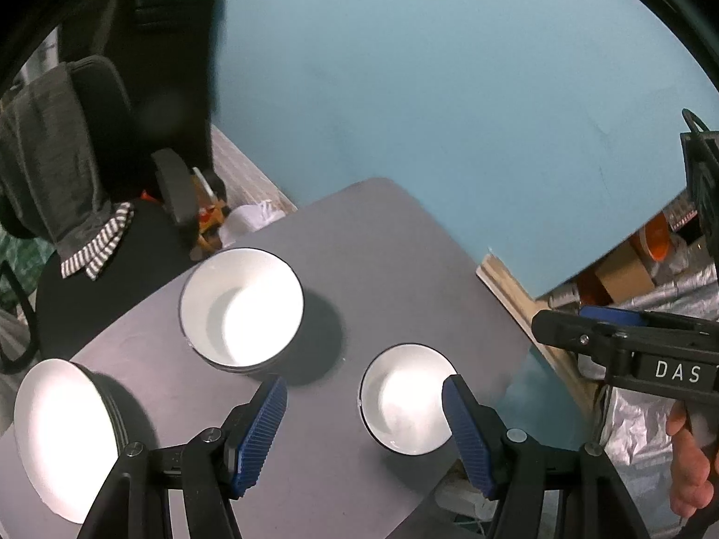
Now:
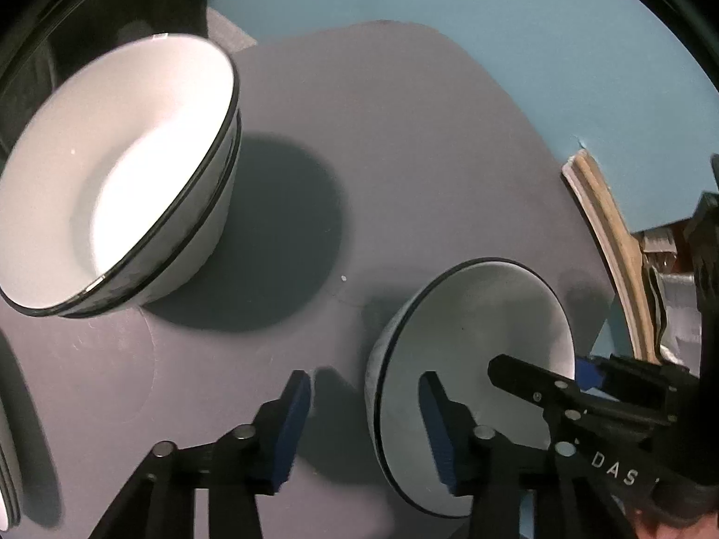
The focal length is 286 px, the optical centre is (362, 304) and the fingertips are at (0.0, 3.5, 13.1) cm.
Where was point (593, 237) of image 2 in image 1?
[501, 311]
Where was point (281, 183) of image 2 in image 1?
[311, 316]
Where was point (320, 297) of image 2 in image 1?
[332, 370]
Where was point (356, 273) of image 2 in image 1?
[351, 356]
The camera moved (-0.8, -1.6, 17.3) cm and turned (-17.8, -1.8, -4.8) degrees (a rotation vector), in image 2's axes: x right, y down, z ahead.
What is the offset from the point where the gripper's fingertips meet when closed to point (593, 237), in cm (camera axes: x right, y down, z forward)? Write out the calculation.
Match in image 1: (501, 311)
Lens distortion: too large to triangulate
Depth: about 20.1 cm
Right of the camera: about 21.9 cm
Down from the camera: about -6.3 cm
From the fingertips = (right, down, depth) - fingertips = (21.9, -6.3, 20.1) - (0.0, 3.5, 13.1) = (21.9, -9.8, 7.0) cm
Between the fingers? no
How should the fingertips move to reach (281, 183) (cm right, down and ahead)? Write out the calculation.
Match in image 1: (311, 316)
Lens distortion: too large to triangulate
Depth: about 12.0 cm
Right of the camera: about -3.8 cm
Down from the camera: about -5.6 cm
From the fingertips = (right, down, depth) - fingertips = (-3.8, -5.6, 12.0) - (0.0, 3.5, 13.1) = (-3.8, -9.1, -1.1) cm
Between the fingers? no
